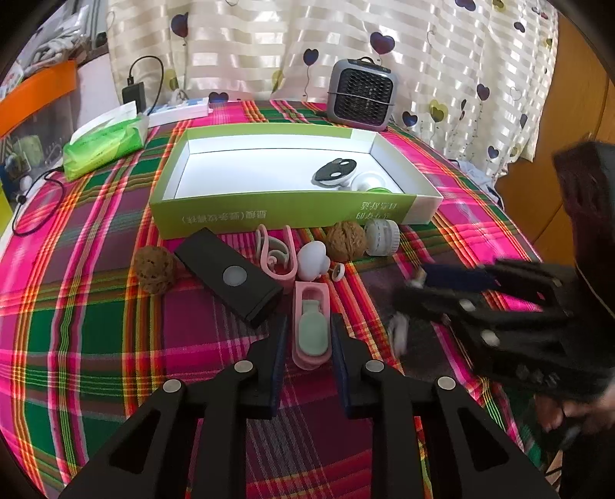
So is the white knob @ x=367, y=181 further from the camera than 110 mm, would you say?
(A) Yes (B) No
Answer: (A) Yes
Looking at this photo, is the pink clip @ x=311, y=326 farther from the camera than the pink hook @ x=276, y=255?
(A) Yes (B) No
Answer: (B) No
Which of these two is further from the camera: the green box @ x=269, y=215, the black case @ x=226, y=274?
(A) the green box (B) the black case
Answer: (A) the green box
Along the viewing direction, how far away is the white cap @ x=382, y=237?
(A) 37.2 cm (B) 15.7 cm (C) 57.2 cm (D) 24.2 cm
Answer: (B) 15.7 cm
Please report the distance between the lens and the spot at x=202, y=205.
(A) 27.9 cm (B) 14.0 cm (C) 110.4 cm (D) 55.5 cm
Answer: (B) 14.0 cm
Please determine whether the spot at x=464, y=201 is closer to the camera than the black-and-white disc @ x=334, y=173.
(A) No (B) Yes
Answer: (A) No
